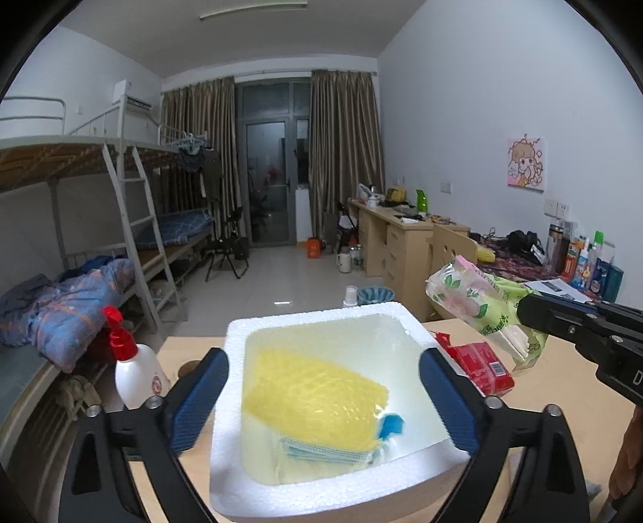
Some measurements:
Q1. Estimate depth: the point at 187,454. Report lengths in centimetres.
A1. 21.8 centimetres

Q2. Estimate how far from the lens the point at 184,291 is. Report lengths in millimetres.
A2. 2322 millimetres

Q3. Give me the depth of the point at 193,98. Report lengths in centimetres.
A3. 256.3 centimetres

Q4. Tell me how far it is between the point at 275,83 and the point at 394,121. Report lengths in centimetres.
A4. 187.7 centimetres

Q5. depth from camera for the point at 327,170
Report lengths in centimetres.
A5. 323.9 centimetres

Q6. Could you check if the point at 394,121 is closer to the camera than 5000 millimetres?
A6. Yes

